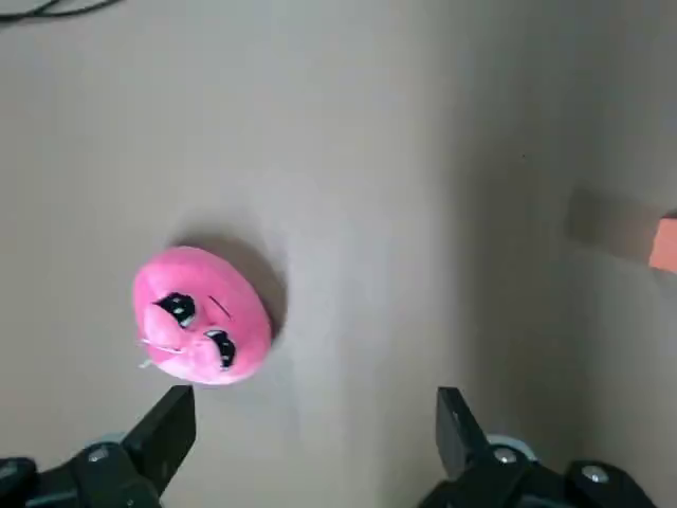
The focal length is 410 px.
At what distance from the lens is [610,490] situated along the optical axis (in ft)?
0.27

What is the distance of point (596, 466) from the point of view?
9.1 cm

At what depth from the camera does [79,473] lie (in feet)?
0.30

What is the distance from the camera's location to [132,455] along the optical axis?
105mm

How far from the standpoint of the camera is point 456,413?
119 millimetres

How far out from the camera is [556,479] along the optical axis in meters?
0.09

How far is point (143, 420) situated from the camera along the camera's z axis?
11.7 centimetres

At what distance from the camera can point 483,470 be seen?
0.09 metres

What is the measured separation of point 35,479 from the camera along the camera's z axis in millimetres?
95
